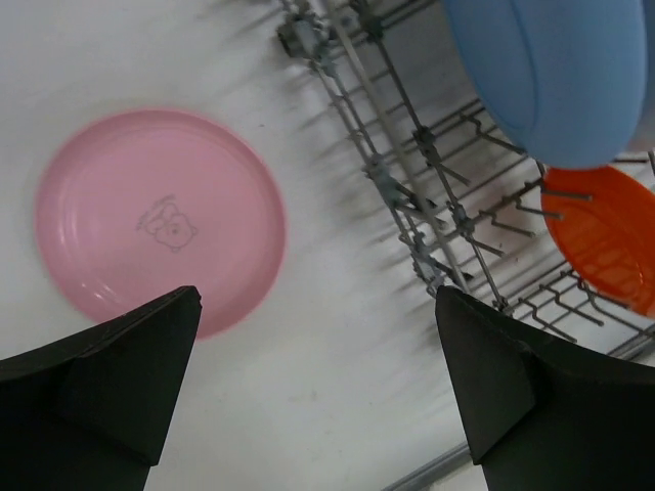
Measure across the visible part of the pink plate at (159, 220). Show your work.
True span ≈ 20.7 cm
Edges: (37, 200), (285, 238)
Apparent span = √((285 − 37)² + (238 − 200)²) = 251 px
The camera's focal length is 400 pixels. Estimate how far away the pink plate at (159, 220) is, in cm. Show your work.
Distance from the camera = focal length × true span ÷ apparent span = 400 × 20.7 ÷ 251 = 33.0 cm
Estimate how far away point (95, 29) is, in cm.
30.6
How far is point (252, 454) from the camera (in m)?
0.42
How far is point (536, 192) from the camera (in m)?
0.41
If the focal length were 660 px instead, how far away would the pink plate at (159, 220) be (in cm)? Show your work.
Distance from the camera = focal length × true span ÷ apparent span = 660 × 20.7 ÷ 251 = 54.4 cm
